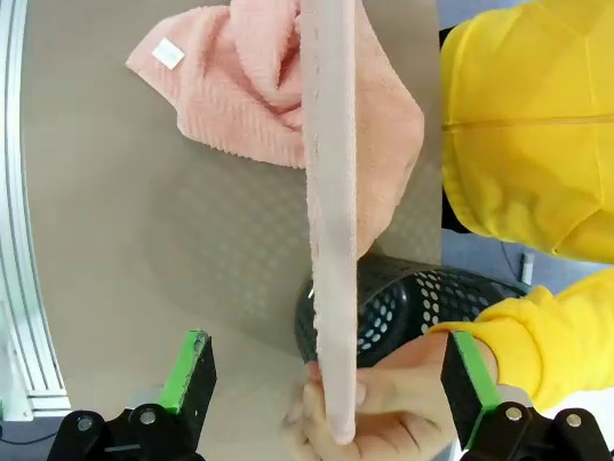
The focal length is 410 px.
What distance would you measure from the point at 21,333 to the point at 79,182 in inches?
13.49

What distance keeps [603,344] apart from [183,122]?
503mm

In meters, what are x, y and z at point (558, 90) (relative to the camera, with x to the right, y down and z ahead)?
(0.300, -0.168, 0.411)

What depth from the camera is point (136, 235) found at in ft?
1.644

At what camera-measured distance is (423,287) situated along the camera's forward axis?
0.593m

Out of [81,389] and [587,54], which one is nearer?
[587,54]

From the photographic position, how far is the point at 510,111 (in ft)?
1.577

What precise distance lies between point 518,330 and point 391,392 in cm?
12.9

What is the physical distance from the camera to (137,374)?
0.528 metres

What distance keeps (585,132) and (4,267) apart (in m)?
0.864

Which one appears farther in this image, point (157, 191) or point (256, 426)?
point (256, 426)

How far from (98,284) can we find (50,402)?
0.345m

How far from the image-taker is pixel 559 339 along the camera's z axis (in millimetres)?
265

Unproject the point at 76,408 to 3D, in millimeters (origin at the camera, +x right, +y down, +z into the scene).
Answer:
(-343, 262, 506)

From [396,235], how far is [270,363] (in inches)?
10.49

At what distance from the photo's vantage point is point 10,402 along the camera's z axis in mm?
582

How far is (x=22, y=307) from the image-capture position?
0.585 meters

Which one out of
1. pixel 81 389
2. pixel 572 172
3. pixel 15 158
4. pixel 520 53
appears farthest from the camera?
pixel 15 158

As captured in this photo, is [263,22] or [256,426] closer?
[263,22]

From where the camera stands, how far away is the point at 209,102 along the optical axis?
466mm

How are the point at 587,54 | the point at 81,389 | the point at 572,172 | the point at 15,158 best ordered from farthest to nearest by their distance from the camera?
the point at 15,158 → the point at 81,389 → the point at 572,172 → the point at 587,54

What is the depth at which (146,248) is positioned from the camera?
1.667 ft

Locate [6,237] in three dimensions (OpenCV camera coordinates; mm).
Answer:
(-499, 10, 560)
